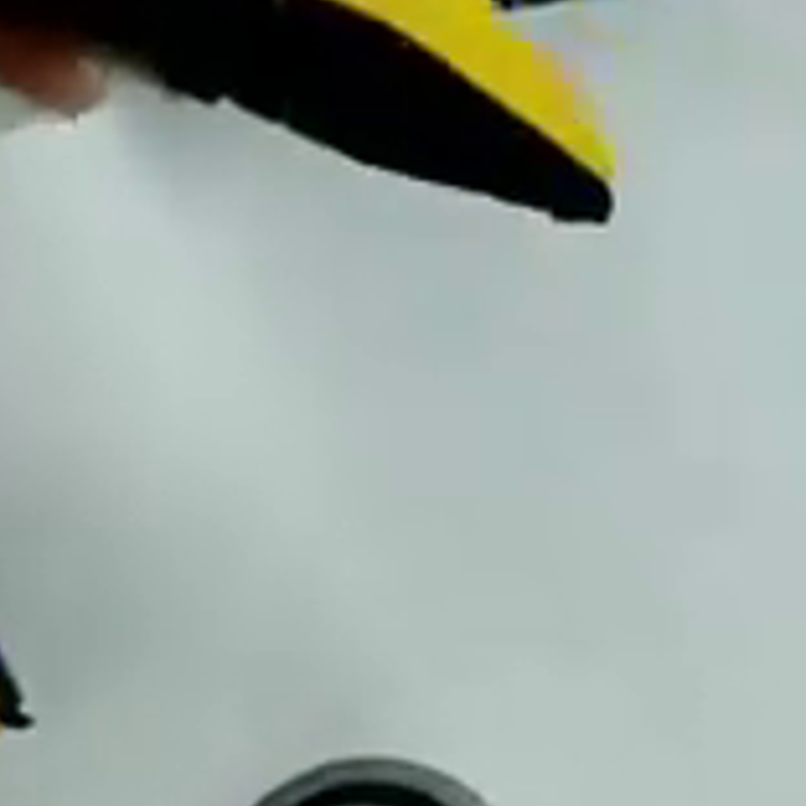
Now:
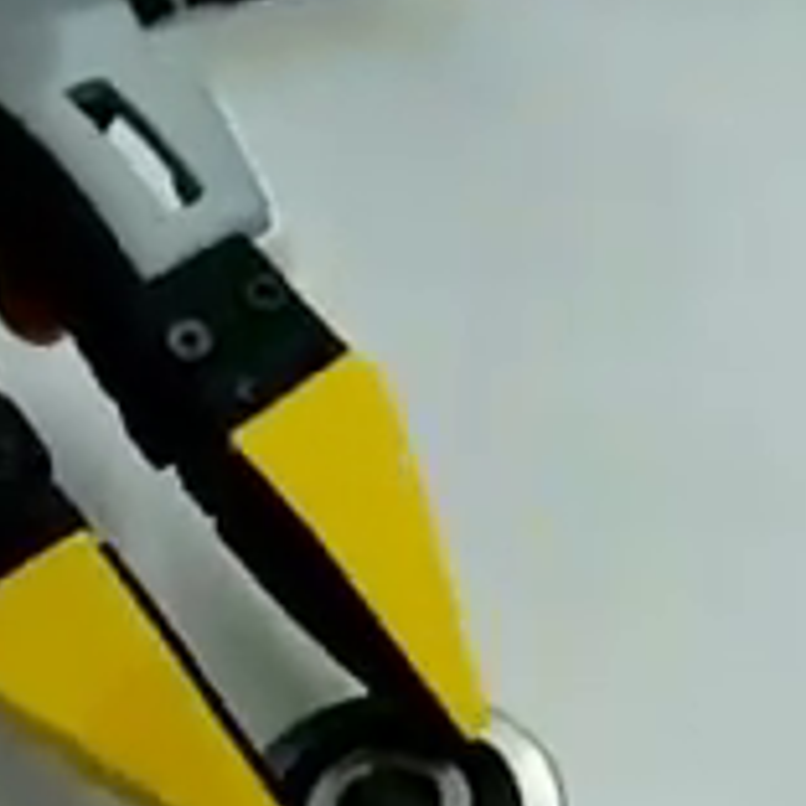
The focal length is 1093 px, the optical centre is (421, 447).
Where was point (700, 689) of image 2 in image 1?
[629, 763]
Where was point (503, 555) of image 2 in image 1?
[456, 634]
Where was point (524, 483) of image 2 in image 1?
[477, 566]
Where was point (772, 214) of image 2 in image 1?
[723, 306]
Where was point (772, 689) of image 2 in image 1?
[695, 764]
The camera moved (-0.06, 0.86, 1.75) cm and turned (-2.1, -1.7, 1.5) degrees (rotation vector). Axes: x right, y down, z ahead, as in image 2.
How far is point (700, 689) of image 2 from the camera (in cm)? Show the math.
Same point in image 1: (629, 763)
Lens distortion: too large to triangulate
Depth ~ 15.5 cm
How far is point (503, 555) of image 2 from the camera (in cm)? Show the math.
Same point in image 1: (456, 634)
Lens distortion: small
Without the rotation = (456, 634) rotated by (2.1, 1.7, -1.5) degrees = (493, 592)
Shift in y = 592 - 555 = 37 px
Pixels from centre = 592 - 447 = 145 px
Depth = (focal length * move down - pixels from centre * move ahead) / shift = (1093 * 0.86 - 145 * 1.75) / 37 = (939.98 - 253.75) / 37 = 686.23 / 37 = 18.5 cm
